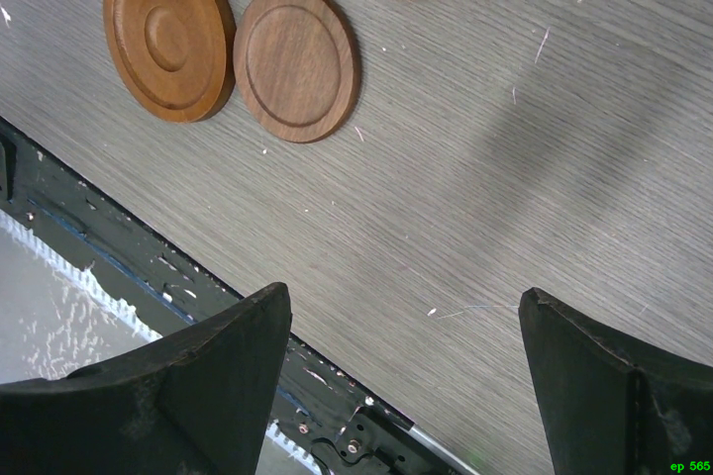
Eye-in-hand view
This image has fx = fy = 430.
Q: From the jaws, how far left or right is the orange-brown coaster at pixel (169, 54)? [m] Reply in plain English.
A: My estimate is 0.165 m to the left.
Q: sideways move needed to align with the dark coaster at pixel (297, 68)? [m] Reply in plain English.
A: That's 0.066 m to the left.
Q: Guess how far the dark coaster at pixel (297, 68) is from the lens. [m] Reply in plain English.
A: Its depth is about 0.259 m.
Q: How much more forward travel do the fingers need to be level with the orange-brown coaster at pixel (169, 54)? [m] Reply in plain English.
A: The orange-brown coaster at pixel (169, 54) is 0.207 m ahead.
